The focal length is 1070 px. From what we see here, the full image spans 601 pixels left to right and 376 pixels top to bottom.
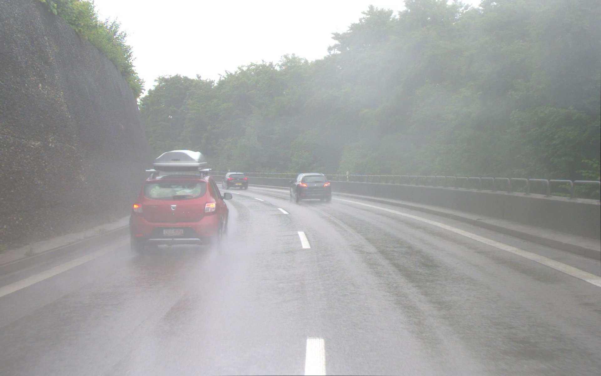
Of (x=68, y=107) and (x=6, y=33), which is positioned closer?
(x=6, y=33)

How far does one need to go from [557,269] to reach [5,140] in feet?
35.4

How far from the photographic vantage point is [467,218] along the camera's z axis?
31739 millimetres

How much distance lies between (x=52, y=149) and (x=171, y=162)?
6.63 meters

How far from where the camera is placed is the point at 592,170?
122 feet

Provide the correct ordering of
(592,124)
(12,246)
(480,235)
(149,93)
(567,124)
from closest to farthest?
1. (12,246)
2. (480,235)
3. (592,124)
4. (567,124)
5. (149,93)

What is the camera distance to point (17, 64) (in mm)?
24122

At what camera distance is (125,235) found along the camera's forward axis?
1871cm

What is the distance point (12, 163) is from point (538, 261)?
10.2m

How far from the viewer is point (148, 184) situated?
62.4 feet

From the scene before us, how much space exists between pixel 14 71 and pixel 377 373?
17.0 m

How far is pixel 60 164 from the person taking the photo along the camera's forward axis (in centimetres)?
2489

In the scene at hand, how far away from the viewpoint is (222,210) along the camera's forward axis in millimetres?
18899

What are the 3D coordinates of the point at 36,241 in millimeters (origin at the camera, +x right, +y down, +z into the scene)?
(-5114, 1114, 20960)

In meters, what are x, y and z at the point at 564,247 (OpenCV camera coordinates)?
(5.11, 1.21, 20.62)

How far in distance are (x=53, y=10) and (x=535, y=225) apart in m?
14.5

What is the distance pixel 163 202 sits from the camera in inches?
741

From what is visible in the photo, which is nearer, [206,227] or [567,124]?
[206,227]

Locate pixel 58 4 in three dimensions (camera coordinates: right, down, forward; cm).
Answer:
(-684, -508, 3049)

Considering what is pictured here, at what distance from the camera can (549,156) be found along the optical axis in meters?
42.7

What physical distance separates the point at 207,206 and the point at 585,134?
22.4 metres

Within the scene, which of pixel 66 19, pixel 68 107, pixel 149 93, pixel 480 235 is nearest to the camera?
pixel 480 235

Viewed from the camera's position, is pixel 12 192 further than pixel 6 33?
No
